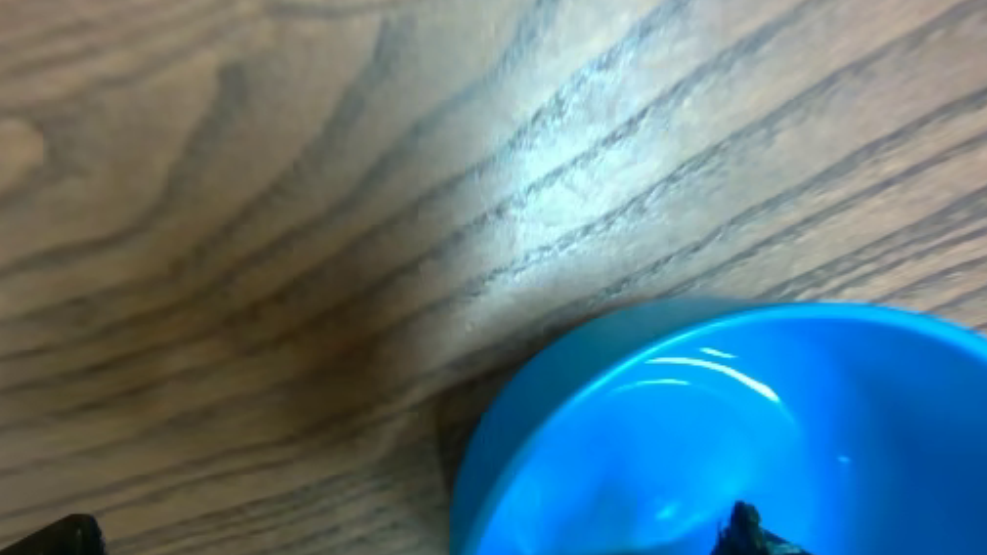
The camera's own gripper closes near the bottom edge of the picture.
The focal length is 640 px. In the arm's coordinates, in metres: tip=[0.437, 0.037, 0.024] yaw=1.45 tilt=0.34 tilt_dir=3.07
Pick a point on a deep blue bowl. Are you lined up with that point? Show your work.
Deep blue bowl: pixel (837, 413)
Spot straight below the gripper: (418, 481)
Offset right in the image: about 0.075 m
Offset up in the image: about 0.017 m
Image right, in the arm's axes = (cos(yaw), sin(yaw)) = (cos(1.45), sin(1.45)) = (0.121, 0.993)
Image up, in the arm's axes = (-sin(yaw), cos(yaw)) = (-0.993, 0.121)
Move = offset right * image right + offset up * image up = 0.075 * (0.121, 0.993) + 0.017 * (-0.993, 0.121) = (-0.008, 0.077) m
Target = tip + move = (0.437, 0.037) + (-0.008, 0.077) = (0.429, 0.114) m
Distance to move = sqrt((-0.008)^2 + 0.077^2) = 0.077 m
Lined up (within 0.02 m)? 0.077 >= 0.02, so no
